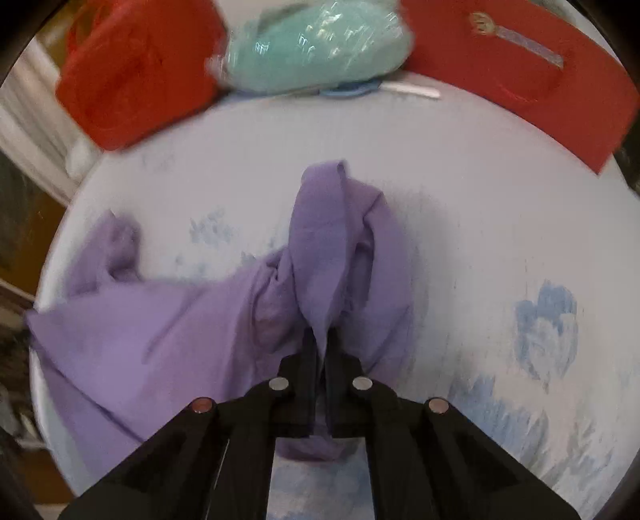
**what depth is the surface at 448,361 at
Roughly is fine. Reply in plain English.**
The surface at 448,361 appears at a camera distance of 0.11 meters.

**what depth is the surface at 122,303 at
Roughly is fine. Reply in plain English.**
The surface at 122,303 appears at a camera distance of 0.15 meters.

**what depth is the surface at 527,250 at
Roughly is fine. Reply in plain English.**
The surface at 527,250 appears at a camera distance of 0.12 meters.

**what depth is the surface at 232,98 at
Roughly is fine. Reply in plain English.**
The surface at 232,98 appears at a camera distance of 0.26 meters.

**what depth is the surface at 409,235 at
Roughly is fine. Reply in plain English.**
The surface at 409,235 appears at a camera distance of 0.14 meters.

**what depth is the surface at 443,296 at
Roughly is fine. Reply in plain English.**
The surface at 443,296 appears at a camera distance of 0.12 meters.

